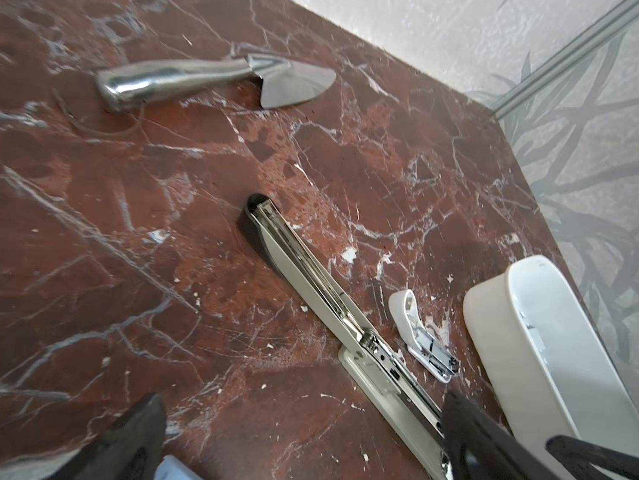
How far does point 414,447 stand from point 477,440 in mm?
204

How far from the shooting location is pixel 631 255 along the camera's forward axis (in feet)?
1.938

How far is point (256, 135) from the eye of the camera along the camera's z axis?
11.20 inches

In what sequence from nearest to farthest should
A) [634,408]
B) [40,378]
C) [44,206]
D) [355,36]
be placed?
[40,378], [44,206], [634,408], [355,36]

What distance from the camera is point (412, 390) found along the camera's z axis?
237 millimetres

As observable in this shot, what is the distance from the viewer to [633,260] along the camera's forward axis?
58.9cm

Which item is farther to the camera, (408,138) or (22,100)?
(408,138)

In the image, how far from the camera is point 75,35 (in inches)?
8.65

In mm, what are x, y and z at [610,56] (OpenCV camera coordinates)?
(593, -350, 631)

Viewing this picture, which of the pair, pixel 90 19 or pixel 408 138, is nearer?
pixel 90 19

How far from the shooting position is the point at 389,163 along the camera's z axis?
1.298 feet

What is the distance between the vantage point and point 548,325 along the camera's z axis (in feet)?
1.326

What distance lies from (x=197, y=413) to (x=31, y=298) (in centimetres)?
11.2

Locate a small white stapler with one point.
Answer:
(411,318)

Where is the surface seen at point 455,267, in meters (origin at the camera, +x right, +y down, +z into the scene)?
(0.176, 0.034, 0.387)

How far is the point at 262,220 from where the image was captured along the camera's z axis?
8.67 inches

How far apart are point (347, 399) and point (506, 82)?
31.31 inches

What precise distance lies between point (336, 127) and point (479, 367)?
31.0cm
